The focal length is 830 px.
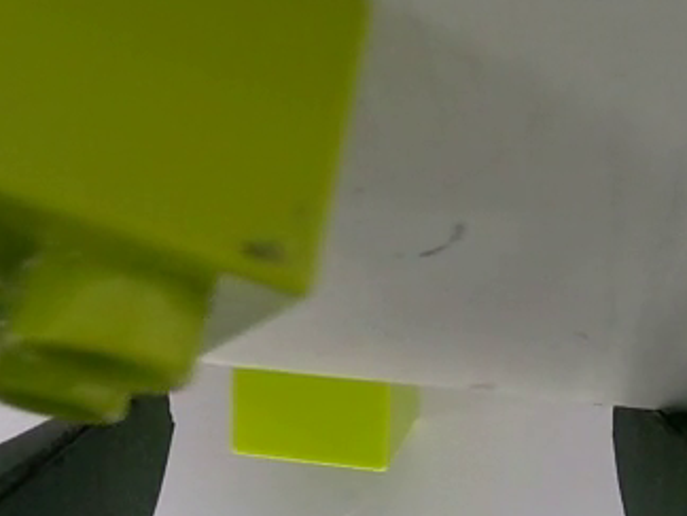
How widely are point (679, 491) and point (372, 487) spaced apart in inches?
3.37

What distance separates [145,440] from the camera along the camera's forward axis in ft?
0.454

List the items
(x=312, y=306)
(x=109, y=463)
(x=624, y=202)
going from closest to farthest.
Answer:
1. (x=624, y=202)
2. (x=312, y=306)
3. (x=109, y=463)

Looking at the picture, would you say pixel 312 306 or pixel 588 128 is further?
pixel 312 306

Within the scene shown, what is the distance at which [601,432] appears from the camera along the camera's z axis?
0.171 m

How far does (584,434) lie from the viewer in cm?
17.2

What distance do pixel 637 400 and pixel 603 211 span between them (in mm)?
52

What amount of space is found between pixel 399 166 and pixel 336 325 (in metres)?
0.039

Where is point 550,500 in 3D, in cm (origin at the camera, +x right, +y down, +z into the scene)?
(4.3, 5.1, 16.9)

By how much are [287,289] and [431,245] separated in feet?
0.119

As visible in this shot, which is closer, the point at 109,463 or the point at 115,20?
the point at 115,20

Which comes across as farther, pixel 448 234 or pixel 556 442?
pixel 556 442

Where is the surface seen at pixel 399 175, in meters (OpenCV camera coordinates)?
(0.005, -0.007, 0.067)

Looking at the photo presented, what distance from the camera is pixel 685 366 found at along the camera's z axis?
0.310 ft

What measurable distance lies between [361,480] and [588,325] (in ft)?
0.342

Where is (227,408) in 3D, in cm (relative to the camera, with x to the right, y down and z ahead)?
(-2.6, 3.5, 19.5)

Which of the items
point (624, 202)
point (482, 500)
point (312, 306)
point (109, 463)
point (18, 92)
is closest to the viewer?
point (18, 92)

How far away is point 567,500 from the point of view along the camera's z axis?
0.168m

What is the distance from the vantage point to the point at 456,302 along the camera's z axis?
88mm

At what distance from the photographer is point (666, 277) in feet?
0.243

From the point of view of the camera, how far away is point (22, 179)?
1.53 inches

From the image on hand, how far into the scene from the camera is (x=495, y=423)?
177 mm

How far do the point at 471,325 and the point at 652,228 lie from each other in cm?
3.1
